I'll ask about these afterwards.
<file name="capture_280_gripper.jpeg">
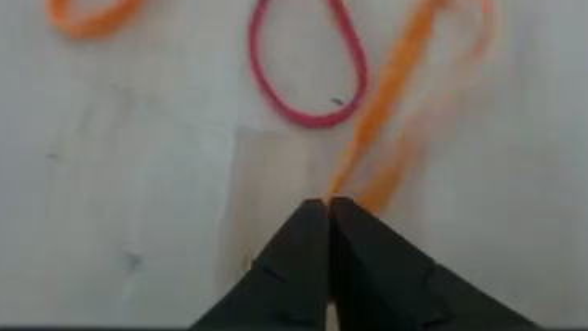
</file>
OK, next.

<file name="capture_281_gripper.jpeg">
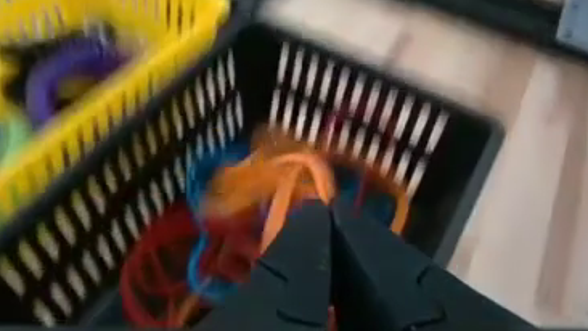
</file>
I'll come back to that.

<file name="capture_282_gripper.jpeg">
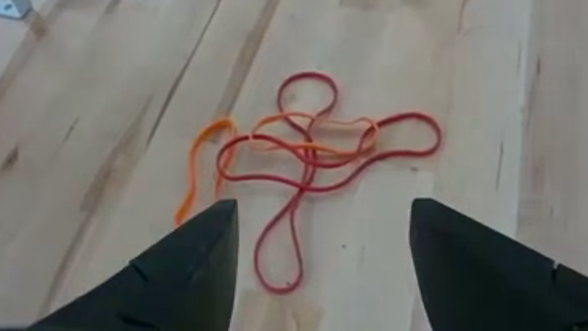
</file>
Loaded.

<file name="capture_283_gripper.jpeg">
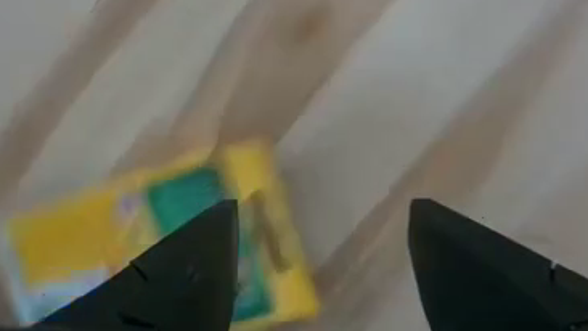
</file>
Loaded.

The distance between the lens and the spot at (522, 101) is 19.5 centimetres.
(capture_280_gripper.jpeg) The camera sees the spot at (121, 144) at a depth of 12.1 centimetres.
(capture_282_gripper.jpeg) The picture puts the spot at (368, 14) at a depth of 37.4 centimetres.
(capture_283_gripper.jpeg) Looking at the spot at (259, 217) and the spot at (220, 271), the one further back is the spot at (259, 217).
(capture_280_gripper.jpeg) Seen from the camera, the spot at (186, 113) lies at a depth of 12.3 centimetres.
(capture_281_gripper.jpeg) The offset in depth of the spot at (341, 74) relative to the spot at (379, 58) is -28.7 centimetres.
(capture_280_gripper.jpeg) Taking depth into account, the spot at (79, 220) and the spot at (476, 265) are 8.9 centimetres apart.
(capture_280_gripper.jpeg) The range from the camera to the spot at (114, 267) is 11.7 centimetres.
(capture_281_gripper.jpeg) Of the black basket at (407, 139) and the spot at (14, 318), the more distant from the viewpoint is the black basket at (407, 139).
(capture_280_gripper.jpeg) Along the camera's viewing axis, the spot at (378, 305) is 7.2 centimetres out.
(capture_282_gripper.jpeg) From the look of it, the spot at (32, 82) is 36.2 centimetres from the camera.
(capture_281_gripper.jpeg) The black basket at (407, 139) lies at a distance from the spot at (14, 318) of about 15.9 centimetres.
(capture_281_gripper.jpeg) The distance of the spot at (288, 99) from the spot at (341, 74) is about 3.0 centimetres.
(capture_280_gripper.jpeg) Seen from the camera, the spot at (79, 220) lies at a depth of 11.9 centimetres.
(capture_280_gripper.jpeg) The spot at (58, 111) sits 12.3 centimetres from the camera.
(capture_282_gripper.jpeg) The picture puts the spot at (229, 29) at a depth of 37.5 centimetres.
